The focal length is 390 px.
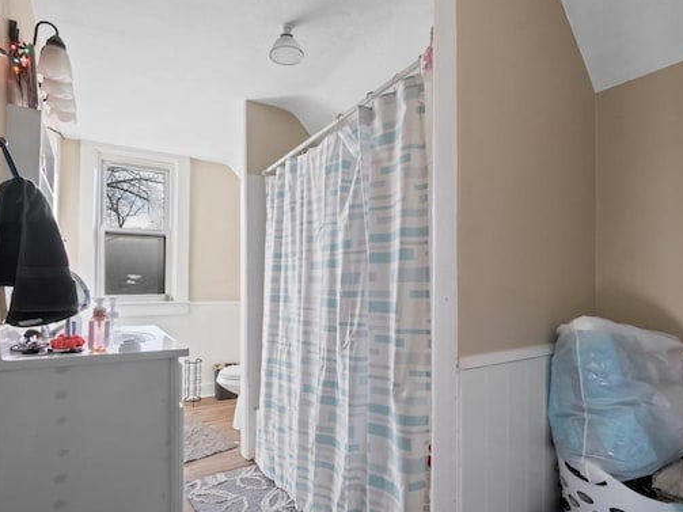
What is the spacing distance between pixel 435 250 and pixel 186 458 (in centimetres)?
218

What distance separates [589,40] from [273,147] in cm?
173

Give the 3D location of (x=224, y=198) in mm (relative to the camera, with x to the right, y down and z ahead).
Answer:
(-1131, -550, 3754)

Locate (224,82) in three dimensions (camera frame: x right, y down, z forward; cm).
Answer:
(-67, -100, 224)

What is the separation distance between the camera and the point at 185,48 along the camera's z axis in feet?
6.24

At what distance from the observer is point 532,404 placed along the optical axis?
3.92 ft

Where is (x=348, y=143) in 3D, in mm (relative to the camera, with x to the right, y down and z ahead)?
(27, -475, 1656)

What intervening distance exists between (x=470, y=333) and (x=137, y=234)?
3.20 meters

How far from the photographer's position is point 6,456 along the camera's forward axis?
1.06 meters

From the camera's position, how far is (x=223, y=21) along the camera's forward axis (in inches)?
66.9

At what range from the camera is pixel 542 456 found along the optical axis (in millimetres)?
1213

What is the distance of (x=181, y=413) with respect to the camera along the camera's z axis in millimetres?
1299

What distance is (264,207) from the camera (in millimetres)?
2491

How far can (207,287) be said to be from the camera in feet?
11.9

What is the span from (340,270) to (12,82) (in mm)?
1290

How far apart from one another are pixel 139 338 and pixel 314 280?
787 millimetres

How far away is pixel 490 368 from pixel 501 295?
0.68ft

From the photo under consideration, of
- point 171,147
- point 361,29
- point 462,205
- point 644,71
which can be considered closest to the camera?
point 462,205

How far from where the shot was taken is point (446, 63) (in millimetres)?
1074

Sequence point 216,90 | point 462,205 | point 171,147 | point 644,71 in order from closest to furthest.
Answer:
1. point 462,205
2. point 644,71
3. point 216,90
4. point 171,147

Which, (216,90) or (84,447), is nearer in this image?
(84,447)

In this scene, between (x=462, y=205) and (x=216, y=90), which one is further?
(x=216, y=90)
